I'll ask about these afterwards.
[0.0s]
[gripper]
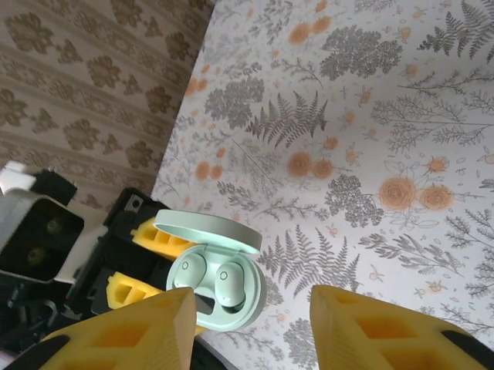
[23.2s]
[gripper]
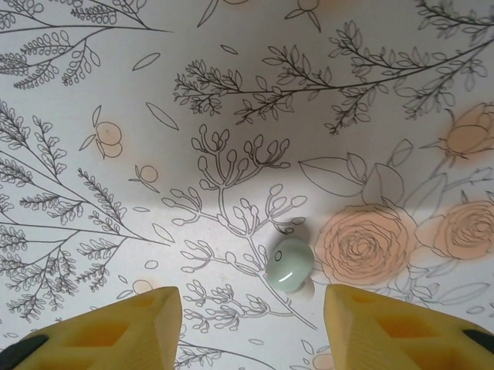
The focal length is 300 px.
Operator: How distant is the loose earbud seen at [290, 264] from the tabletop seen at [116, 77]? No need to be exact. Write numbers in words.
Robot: nine centimetres
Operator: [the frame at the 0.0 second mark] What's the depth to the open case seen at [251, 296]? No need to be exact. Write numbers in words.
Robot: fifteen centimetres
